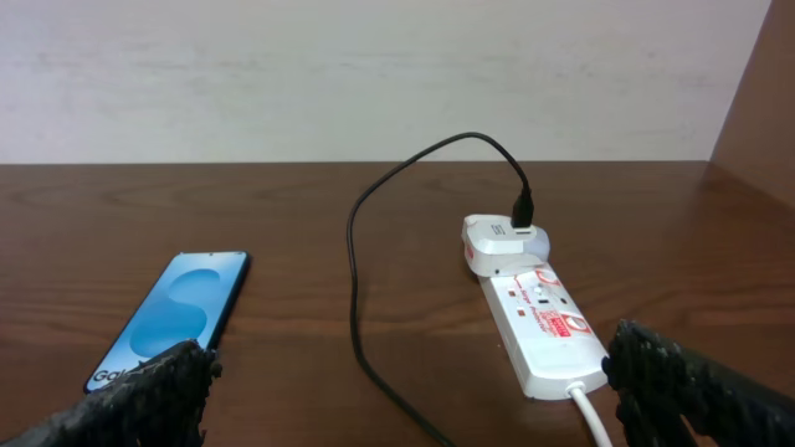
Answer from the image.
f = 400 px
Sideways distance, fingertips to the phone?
left 175 mm
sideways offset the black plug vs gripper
right 110 mm
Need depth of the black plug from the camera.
346 mm
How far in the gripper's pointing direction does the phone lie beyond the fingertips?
197 mm
